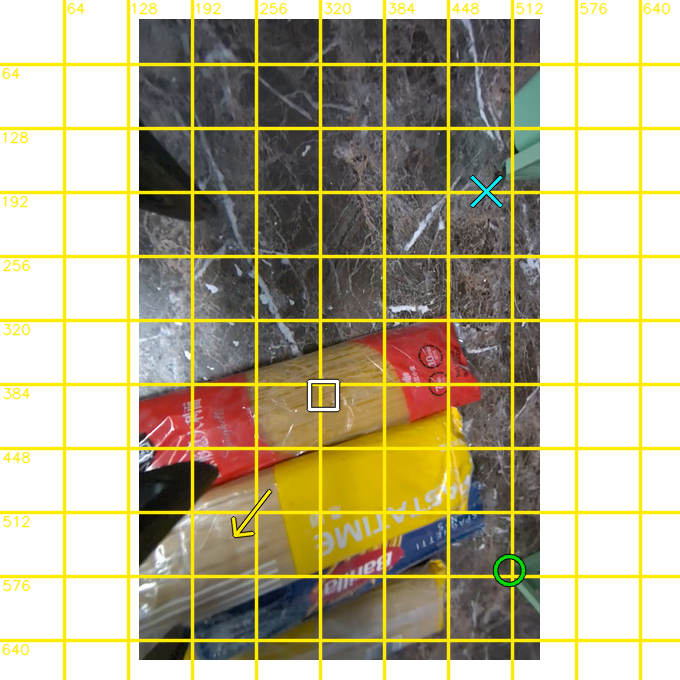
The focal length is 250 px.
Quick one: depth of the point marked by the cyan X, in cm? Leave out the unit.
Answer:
23.8
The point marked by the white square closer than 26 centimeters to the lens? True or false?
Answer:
true
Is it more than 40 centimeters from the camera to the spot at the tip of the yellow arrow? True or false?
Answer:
false
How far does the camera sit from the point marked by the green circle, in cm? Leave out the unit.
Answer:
33.8
